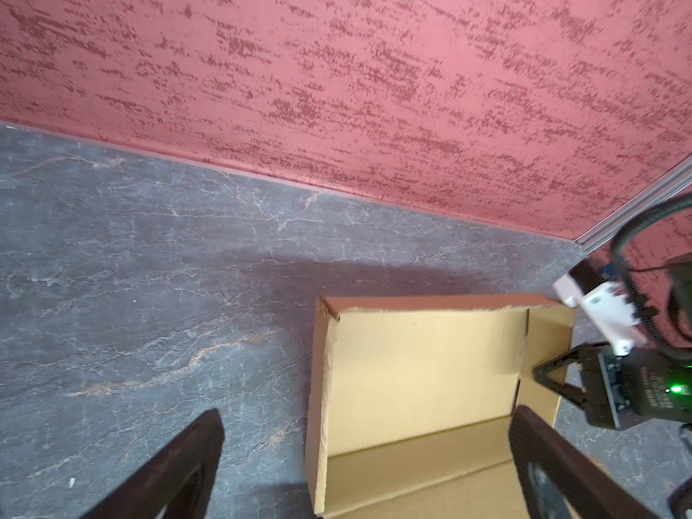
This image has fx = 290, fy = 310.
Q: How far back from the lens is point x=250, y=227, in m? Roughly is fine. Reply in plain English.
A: Point x=250, y=227 has a depth from the camera of 0.43 m.
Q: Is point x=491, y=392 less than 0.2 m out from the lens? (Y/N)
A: N
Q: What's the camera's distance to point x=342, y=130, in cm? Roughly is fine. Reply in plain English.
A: The z-distance from the camera to point x=342, y=130 is 46 cm.
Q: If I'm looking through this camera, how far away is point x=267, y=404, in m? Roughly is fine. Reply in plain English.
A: The depth of point x=267, y=404 is 0.32 m.
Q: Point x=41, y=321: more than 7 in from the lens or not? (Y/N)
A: Y
